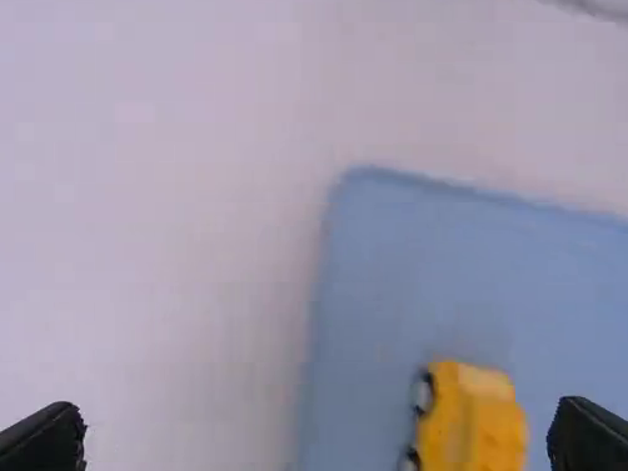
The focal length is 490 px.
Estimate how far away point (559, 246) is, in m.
0.381
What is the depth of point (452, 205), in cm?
36.5
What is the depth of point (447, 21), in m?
0.405
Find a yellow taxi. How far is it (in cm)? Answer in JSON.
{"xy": [474, 446], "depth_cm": 26.9}
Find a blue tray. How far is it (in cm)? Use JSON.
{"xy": [378, 229], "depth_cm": 34.8}
